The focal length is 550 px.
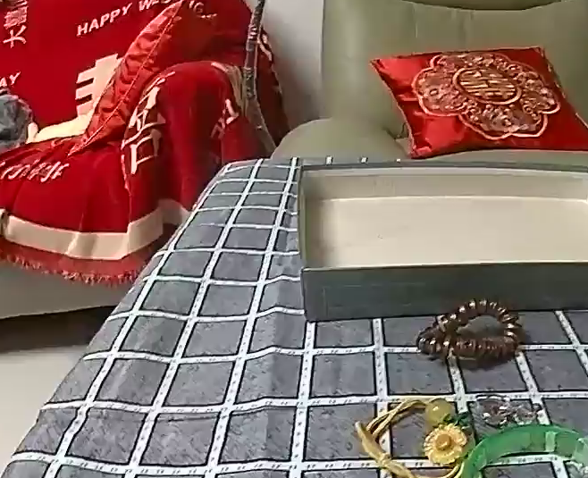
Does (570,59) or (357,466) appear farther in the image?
(570,59)

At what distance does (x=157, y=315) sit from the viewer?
0.345 meters

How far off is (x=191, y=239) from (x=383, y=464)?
0.899 feet

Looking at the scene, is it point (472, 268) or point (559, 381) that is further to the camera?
point (472, 268)

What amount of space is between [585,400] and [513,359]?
0.048 m

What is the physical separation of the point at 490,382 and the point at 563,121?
0.948 meters

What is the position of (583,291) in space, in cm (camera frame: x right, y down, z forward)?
(18.2, 2.7, 31.5)

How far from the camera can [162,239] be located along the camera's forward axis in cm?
105.4

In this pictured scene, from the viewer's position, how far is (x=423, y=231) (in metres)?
0.429

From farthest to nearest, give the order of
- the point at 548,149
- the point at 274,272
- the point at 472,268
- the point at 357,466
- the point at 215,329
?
the point at 548,149, the point at 274,272, the point at 215,329, the point at 472,268, the point at 357,466

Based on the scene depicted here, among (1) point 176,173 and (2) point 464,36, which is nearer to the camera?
(1) point 176,173

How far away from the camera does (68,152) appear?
118.4 centimetres

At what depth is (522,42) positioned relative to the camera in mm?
1286

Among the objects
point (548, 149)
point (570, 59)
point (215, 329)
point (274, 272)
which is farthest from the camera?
point (570, 59)

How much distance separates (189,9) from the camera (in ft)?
3.657

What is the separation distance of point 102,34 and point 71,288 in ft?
2.711

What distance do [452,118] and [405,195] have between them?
59.7 cm

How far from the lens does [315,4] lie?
1.735 m

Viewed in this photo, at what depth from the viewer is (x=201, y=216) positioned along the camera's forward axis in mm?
481

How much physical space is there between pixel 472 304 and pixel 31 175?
3.504ft

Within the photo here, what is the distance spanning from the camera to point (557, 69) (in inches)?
50.24

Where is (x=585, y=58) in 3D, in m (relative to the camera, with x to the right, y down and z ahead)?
(0.751, -0.533, 1.295)

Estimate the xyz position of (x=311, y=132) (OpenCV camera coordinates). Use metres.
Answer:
(0.028, -0.195, 0.993)
